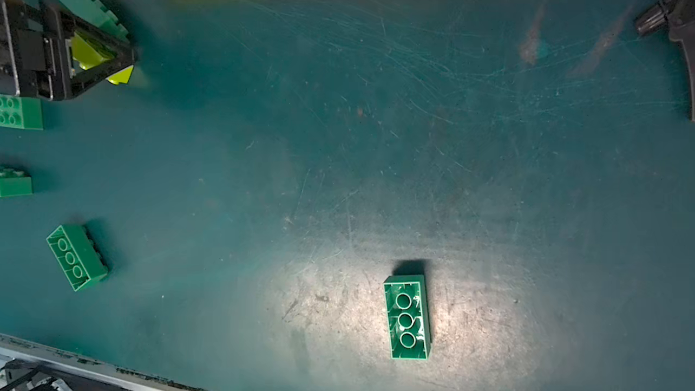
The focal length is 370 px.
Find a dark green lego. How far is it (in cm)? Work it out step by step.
Position in the image: (404, 287)
Opposite edges: (403, 275), (412, 358)
Apparent size = √((412 - 403)² + (358 - 275)²) = 83 px
Physical size ≈ 6.9 cm
Depth = focal length · physical size / apparent size = 370 · 6.9 / 83 = 30.8 cm
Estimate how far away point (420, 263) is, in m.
0.313
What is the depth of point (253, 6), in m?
0.314
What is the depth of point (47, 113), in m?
0.400
